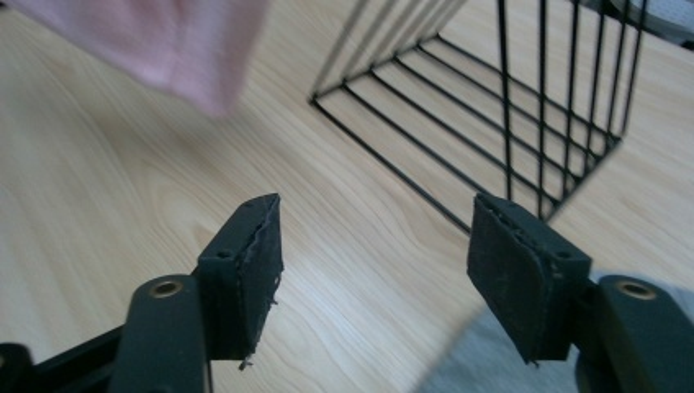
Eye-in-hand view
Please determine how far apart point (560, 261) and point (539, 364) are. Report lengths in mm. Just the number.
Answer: 138
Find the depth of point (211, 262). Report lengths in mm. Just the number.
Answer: 65
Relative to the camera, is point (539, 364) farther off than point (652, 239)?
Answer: nope
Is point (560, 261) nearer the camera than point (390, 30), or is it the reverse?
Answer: point (560, 261)
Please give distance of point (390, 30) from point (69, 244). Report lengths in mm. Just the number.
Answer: 321
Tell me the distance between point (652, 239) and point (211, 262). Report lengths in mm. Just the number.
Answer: 275
